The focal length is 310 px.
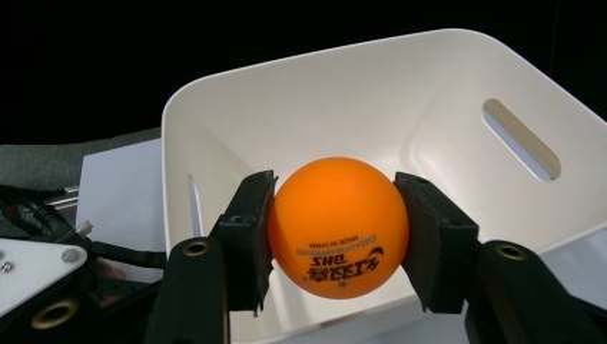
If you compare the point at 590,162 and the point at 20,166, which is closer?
the point at 590,162

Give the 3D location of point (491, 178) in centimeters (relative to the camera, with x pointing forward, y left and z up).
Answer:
(27.5, -16.8, -0.6)

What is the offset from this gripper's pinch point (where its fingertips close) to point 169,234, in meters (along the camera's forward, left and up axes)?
(0.038, 0.073, -0.024)

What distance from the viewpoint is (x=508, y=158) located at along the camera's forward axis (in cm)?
25.4

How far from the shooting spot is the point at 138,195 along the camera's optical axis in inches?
13.38

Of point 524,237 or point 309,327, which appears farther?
point 524,237

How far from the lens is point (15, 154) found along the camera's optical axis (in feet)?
4.05

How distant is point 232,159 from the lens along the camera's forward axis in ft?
0.95

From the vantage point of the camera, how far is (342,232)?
0.218 ft

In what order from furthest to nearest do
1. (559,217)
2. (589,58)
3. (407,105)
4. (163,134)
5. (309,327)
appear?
(589,58), (407,105), (559,217), (163,134), (309,327)

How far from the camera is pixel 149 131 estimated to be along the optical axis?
3.905 feet

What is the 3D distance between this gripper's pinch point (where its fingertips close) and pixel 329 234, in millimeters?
47

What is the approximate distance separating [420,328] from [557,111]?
193mm

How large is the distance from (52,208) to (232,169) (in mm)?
144

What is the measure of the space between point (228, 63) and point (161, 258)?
89.9 cm

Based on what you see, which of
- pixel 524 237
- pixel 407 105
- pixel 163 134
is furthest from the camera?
pixel 407 105

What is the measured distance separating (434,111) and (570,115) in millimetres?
119

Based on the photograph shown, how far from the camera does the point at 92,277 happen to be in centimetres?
19.3

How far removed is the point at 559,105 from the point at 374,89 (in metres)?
0.13

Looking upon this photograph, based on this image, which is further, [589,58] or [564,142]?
[589,58]

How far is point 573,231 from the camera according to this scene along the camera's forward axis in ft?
0.69

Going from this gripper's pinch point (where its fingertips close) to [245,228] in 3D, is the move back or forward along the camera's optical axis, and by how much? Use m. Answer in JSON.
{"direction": "back", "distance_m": 0.052}

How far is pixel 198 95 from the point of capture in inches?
8.78

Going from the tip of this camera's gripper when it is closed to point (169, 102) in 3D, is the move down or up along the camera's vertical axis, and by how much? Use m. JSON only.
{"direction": "up", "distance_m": 0.052}

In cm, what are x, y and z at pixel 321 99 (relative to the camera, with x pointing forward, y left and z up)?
(27.1, -1.6, 6.3)

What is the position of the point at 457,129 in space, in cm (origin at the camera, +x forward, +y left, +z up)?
(29.8, -14.8, 4.0)

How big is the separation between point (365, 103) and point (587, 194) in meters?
0.17
